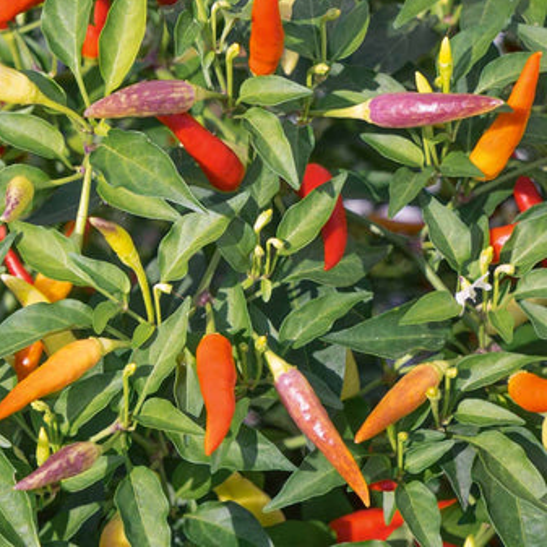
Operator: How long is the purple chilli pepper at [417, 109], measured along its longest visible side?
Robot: 5.6 cm.
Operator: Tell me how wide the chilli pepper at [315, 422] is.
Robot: 0.9 cm.
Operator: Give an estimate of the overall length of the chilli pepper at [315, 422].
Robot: 5.5 cm.
